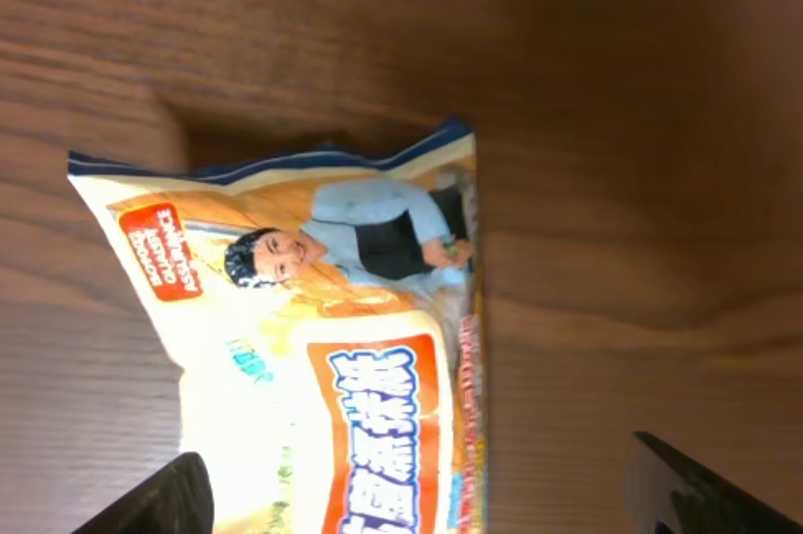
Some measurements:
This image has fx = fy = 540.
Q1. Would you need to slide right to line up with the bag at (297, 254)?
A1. No

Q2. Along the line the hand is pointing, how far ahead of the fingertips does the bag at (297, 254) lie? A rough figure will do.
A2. 0.07 metres

